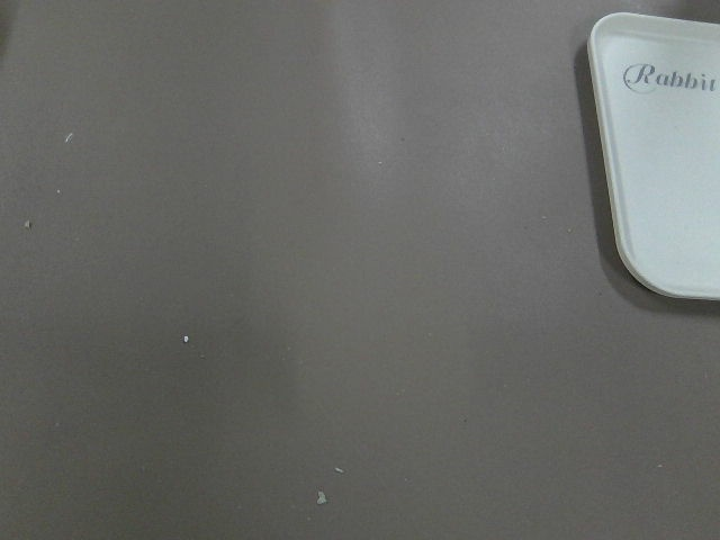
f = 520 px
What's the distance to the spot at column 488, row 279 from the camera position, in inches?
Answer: Roughly 12.2 inches.
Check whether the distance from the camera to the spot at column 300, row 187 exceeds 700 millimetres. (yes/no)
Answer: No.
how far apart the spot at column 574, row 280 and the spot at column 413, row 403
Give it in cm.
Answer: Roughly 12.5 centimetres.
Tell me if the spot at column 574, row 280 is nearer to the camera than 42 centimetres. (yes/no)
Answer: Yes.
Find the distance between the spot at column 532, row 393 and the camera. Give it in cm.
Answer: Roughly 28.9 centimetres.
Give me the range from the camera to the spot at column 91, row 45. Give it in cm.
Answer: Roughly 33.7 centimetres.
